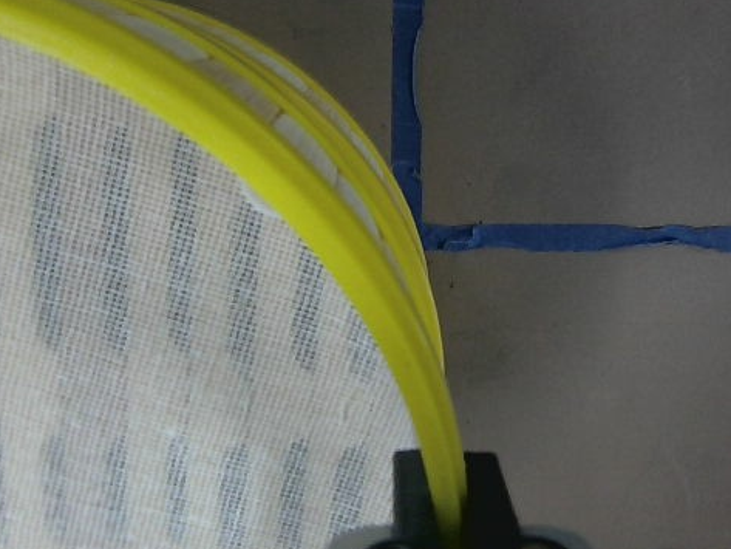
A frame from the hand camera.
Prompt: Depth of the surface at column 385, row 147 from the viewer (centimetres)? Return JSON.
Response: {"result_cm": 23.9}

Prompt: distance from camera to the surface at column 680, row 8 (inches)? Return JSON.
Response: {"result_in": 8.7}

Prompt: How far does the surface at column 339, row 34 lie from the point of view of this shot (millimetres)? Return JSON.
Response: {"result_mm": 227}

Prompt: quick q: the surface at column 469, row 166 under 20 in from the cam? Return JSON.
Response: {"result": true}

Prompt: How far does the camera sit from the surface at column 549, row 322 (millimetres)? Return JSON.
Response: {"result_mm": 259}

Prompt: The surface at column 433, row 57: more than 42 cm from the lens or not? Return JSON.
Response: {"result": false}

